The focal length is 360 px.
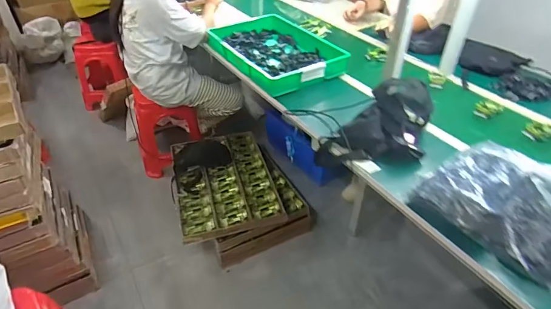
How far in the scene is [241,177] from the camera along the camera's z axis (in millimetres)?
1796

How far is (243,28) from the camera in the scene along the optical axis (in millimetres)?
1699

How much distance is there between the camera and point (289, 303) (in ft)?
4.857

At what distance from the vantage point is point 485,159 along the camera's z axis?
2.852 feet

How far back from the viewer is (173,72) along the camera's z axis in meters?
1.793

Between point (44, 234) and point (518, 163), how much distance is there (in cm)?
144.5

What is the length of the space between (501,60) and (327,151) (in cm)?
87.0

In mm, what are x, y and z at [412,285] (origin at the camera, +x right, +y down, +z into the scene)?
(700, 672, 1830)

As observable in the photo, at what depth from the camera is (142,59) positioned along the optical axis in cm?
168.7

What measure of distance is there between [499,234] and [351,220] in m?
1.027

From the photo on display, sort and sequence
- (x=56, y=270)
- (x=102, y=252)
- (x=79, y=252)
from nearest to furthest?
(x=56, y=270) → (x=79, y=252) → (x=102, y=252)

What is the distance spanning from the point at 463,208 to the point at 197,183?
4.149ft

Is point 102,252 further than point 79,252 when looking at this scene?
Yes

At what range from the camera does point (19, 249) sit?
3.864 feet

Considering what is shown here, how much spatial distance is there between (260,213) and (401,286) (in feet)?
2.811

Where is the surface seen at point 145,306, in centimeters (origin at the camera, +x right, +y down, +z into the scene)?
(-53.6, 63.1, 147.9)

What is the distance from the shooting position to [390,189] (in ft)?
3.056

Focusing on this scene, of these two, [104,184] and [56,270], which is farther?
[104,184]

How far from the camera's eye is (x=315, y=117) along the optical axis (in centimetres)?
123.0

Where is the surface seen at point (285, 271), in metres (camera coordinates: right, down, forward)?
(0.044, 0.510, 1.562)

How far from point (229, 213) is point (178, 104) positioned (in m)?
0.614

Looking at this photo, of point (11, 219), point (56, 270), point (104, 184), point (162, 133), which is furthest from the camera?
point (162, 133)
